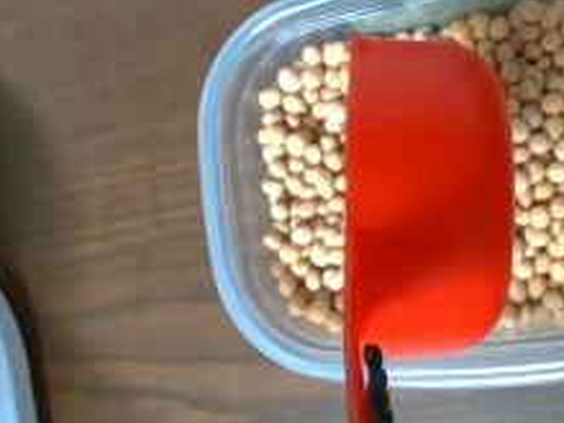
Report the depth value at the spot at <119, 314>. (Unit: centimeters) approx. 35.9 cm
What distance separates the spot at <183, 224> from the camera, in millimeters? approx. 346 mm
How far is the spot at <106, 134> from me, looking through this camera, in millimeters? approx. 363 mm
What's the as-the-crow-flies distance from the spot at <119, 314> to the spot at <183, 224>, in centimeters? approx. 5.0 cm
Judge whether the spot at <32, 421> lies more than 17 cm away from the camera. yes
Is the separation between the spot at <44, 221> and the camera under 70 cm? yes
